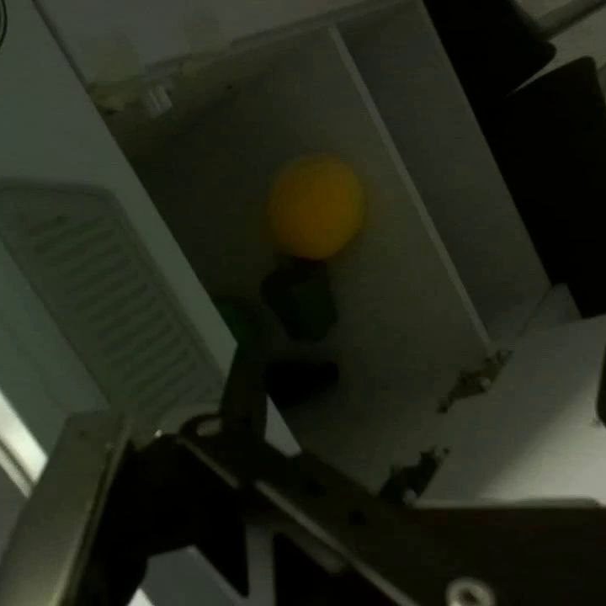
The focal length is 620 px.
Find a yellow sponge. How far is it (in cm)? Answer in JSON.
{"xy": [316, 194], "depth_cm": 38.1}
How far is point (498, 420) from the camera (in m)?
0.320
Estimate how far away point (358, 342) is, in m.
0.445
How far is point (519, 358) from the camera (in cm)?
36.7
